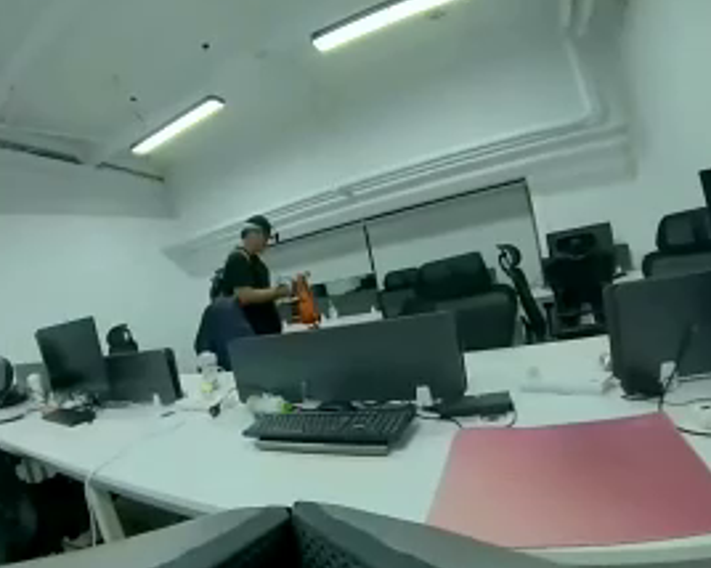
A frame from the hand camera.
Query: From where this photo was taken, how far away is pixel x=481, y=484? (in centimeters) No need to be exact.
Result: 64 centimeters
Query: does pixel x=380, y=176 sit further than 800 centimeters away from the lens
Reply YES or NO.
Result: NO
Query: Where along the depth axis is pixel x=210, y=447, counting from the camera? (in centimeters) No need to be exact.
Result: 101 centimeters
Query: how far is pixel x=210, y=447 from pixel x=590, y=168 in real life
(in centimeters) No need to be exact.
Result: 391 centimeters
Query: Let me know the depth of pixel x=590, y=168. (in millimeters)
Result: 3499 millimeters
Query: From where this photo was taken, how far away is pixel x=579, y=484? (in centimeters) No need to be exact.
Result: 58 centimeters
